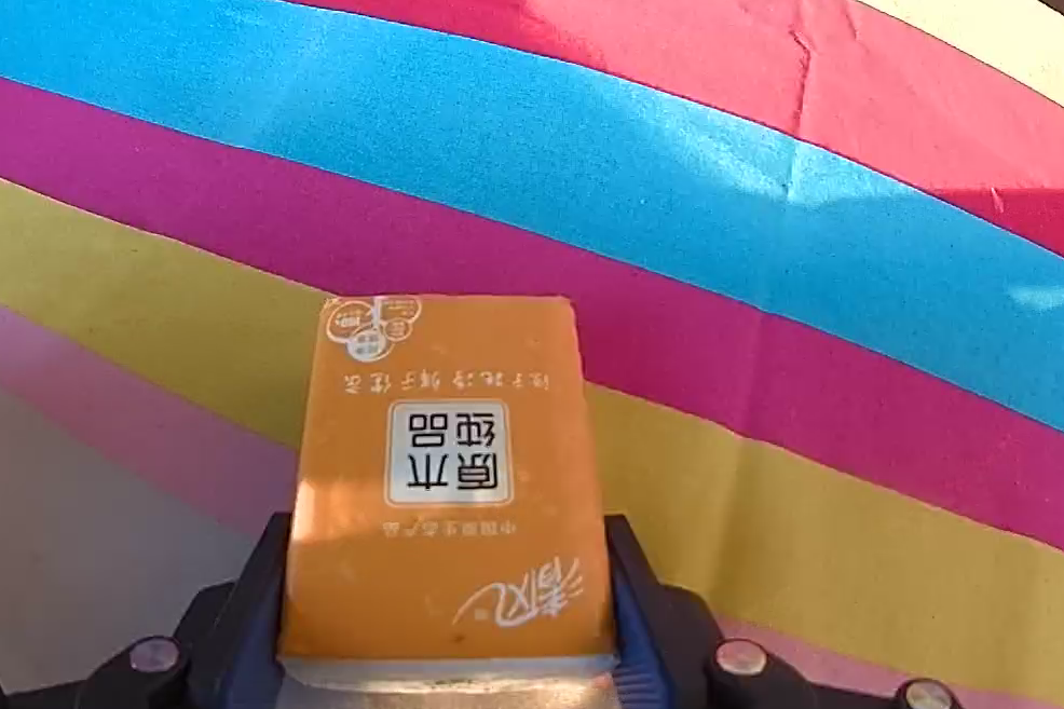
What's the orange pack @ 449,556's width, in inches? 1.9
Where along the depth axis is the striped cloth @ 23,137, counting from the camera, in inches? 8.4
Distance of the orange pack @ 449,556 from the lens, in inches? 3.9
